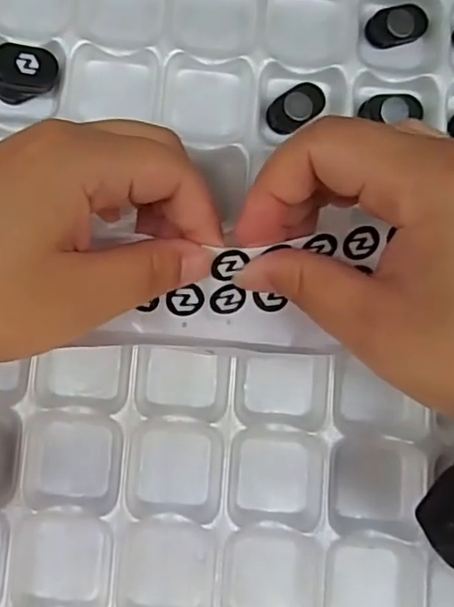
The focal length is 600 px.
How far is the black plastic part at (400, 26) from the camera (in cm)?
29.1
